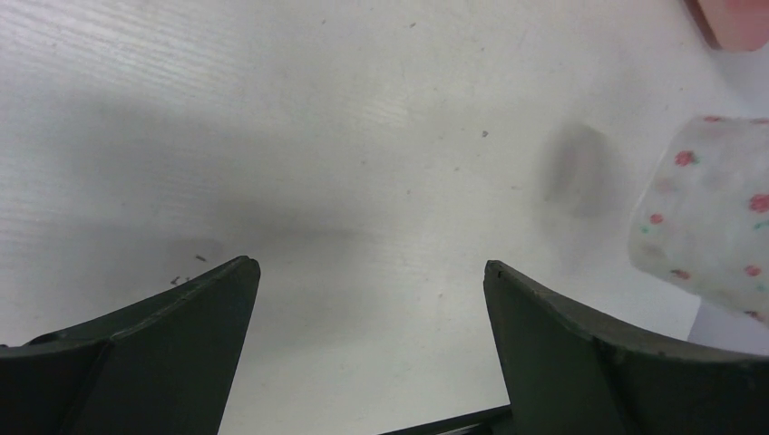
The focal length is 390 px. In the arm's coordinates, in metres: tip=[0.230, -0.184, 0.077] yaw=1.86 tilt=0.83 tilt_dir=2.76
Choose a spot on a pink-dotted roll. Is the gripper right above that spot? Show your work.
Pink-dotted roll: at (700, 217)
Where the gripper would land: (299, 225)
Offset right in the picture ≈ 0.181 m
Offset up in the picture ≈ 0.005 m
Picture right, in the arm's axes = (cos(yaw), sin(yaw)) = (cos(1.86), sin(1.86)) = (-0.285, 0.958)
Picture up, in the arm's axes = (-sin(yaw), cos(yaw)) = (-0.958, -0.285)
Move = offset right * picture right + offset up * picture up = 0.181 * (-0.285, 0.958) + 0.005 * (-0.958, -0.285) = (-0.056, 0.172) m
New position = tip + move = (0.230, -0.184) + (-0.056, 0.172) = (0.174, -0.012) m
Length of the move = sqrt((-0.056)^2 + 0.172^2) = 0.181 m
Lined up (within 0.02 m)? 0.181 >= 0.02, so no
